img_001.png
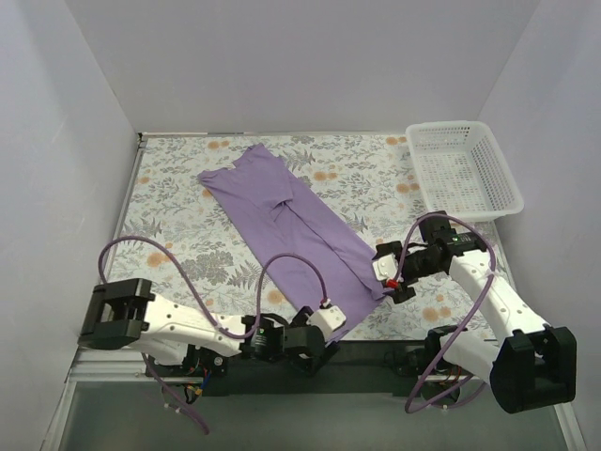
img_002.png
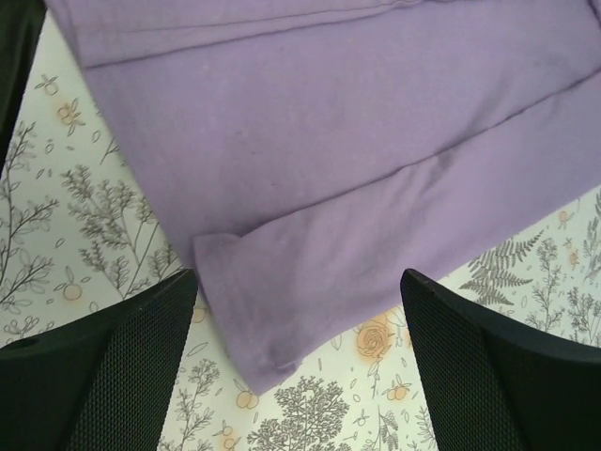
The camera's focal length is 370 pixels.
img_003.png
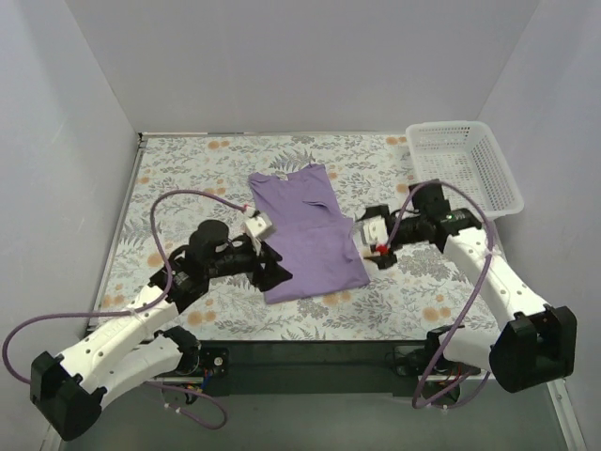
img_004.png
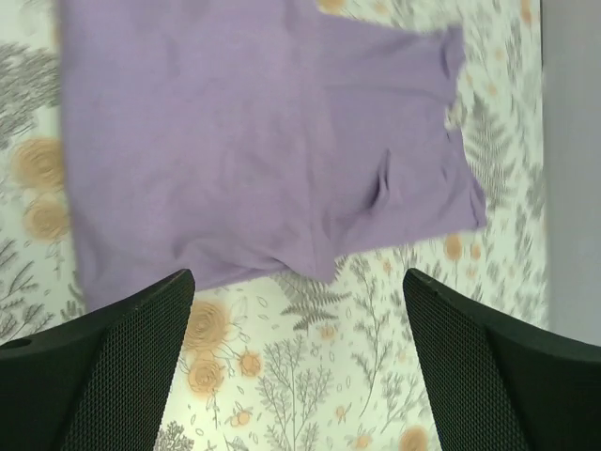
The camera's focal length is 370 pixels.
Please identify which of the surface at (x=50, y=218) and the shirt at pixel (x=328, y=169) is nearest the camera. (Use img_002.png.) The surface at (x=50, y=218)
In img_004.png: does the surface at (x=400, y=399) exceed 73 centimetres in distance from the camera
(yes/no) No
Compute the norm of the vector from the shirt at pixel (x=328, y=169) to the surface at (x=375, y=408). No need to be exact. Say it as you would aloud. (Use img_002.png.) Eighteen centimetres
